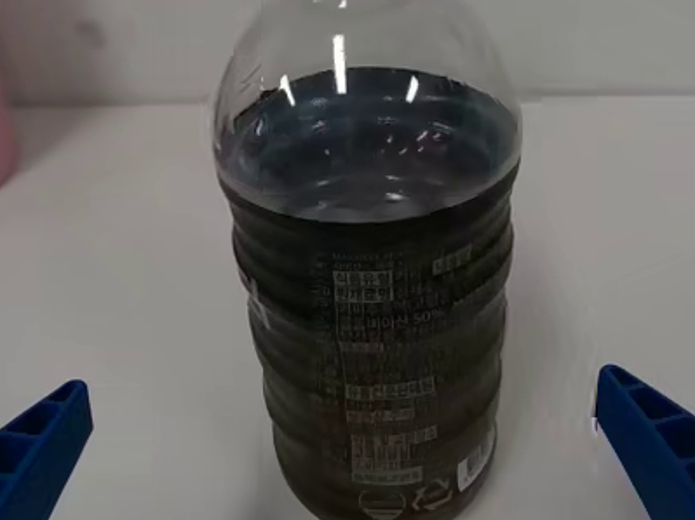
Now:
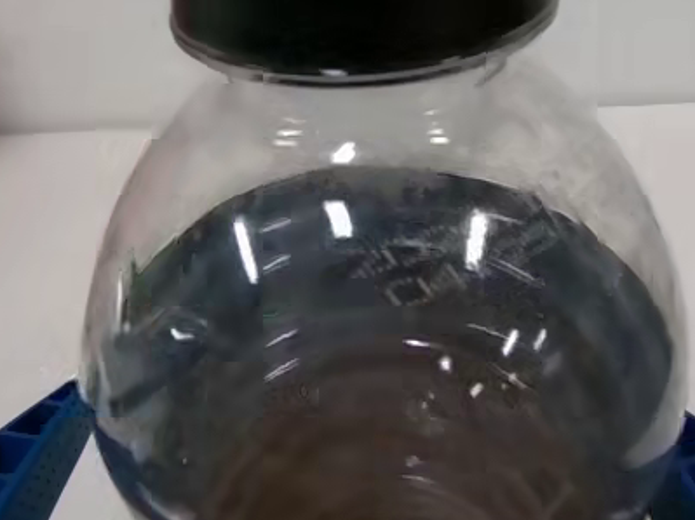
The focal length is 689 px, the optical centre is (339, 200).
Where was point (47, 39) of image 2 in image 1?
[149, 27]
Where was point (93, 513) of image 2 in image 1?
[178, 351]
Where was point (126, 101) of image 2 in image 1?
[207, 80]
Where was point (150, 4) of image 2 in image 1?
[231, 1]
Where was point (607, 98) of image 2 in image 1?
[608, 89]
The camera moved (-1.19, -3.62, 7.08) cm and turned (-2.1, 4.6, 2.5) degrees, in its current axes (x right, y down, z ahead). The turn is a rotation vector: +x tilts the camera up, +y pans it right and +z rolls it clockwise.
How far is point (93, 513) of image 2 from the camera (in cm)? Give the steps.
Same point in image 1: (178, 351)
Lens distortion: small
With the camera's turn undone = (178, 351) rotated by (2.1, -4.6, -2.5) degrees = (126, 336)
Shift in y = 336 − 513 = -177 px
Pixels from centre = 336 − 200 = 136 px
Depth = (focal length × move down − pixels from centre × move ahead) / shift = (689 × (-3.62) − 136 × 7.08) / (-177) = (-2494.18 − 962.88) / (-177) = -3457.06 / (-177) = 19.5 cm
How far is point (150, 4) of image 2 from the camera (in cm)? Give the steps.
Same point in image 1: (231, 1)
Lens distortion: small
With the camera's turn undone = (231, 1) rotated by (2.1, -4.6, -2.5) degrees = (162, -24)
Shift in y = -24 − 4 = -28 px
Pixels from centre = -24 − 200 = -224 px
Depth = (focal length × move down − pixels from centre × move ahead) / shift = (689 × (-3.62) − (-224) × 7.08) / (-28) = (-2494.18 − (-1585.92)) / (-28) = -908.26 / (-28) = 32.4 cm
